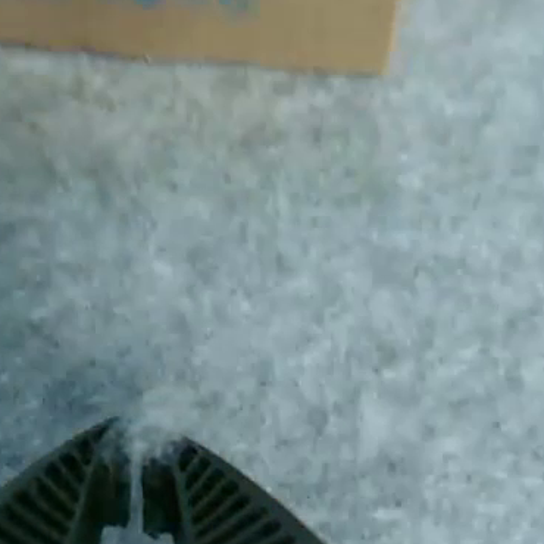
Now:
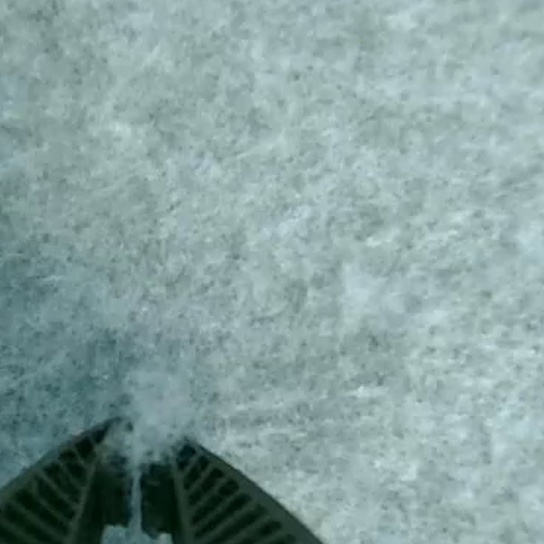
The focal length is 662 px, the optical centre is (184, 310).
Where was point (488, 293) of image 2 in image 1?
[496, 422]
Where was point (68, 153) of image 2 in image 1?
[113, 286]
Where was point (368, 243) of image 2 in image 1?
[382, 372]
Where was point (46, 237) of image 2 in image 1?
[90, 360]
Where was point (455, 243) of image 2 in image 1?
[462, 375]
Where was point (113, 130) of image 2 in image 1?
[154, 267]
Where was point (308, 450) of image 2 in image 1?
out of view
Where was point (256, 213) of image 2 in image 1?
[280, 343]
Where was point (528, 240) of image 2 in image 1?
[531, 374]
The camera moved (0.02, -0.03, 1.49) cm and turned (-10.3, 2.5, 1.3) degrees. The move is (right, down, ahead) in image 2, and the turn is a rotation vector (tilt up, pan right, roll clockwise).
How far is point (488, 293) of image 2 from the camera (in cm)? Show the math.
Same point in image 1: (496, 422)
Lens distortion: small
With the camera's turn undone = (496, 422) rotated by (10.3, -2.5, -1.3) degrees = (459, 294)
Shift in x = 459 - 488 = -29 px
Pixels from centre = 459 - 184 = 275 px
Depth = (focal length × move right - pixels from centre × move ahead) / shift = (662 × 0.02 - 275 × 1.49) / (-29) = (13.24 - 409.75) / (-29) = -396.51 / (-29) = 13.7 cm
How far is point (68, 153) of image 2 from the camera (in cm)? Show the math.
Same point in image 1: (113, 286)
Lens distortion: small
With the camera's turn undone = (113, 286) rotated by (10.3, -2.5, -1.3) degrees = (80, 166)
Shift in y = 166 - 153 = 13 px
Pixels from centre = 166 - 310 = -144 px
Depth = (focal length × move down - pixels from centre × move ahead) / shift = (662 × (-0.03) - (-144) × 1.49) / 13 = (-19.86 - (-214.56)) / 13 = 194.7 / 13 = 15.0 cm
